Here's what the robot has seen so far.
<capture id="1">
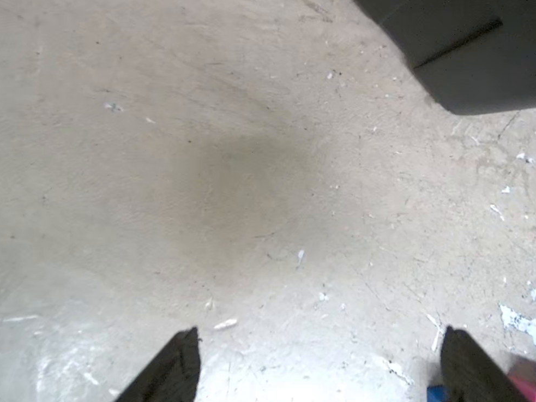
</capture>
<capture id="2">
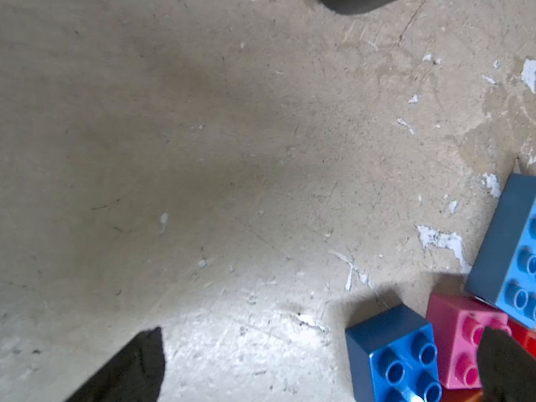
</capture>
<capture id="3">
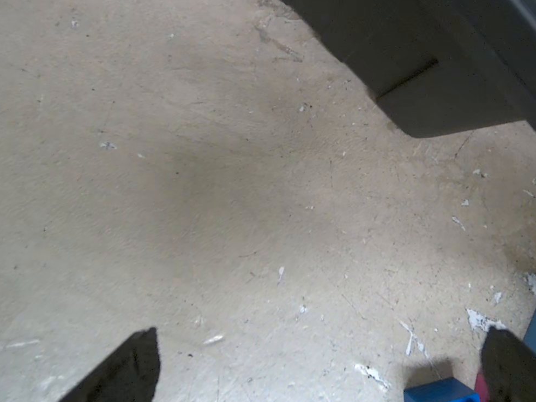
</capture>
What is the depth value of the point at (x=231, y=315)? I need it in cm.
17.9 centimetres

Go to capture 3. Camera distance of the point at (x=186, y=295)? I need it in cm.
17.6 centimetres

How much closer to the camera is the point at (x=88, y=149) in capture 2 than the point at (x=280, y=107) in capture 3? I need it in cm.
6.0 centimetres

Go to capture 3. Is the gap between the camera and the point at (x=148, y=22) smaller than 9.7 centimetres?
No

